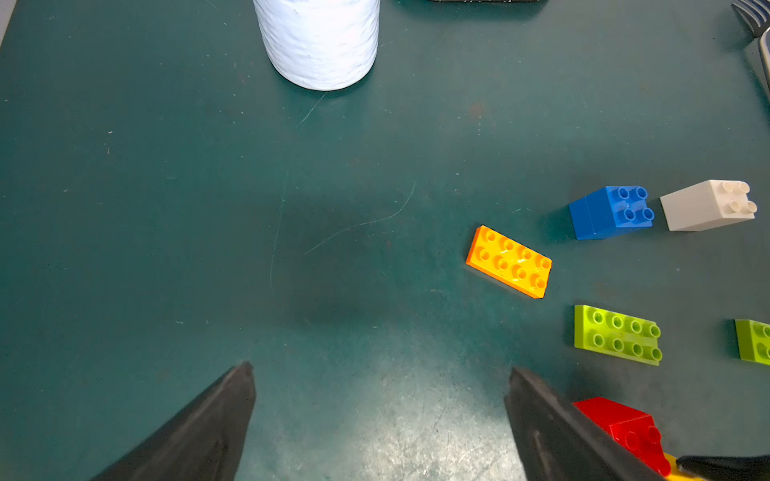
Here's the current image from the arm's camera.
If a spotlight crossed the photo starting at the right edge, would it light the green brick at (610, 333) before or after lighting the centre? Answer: before
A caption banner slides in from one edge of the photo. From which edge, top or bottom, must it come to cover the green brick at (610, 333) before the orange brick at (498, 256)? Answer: bottom
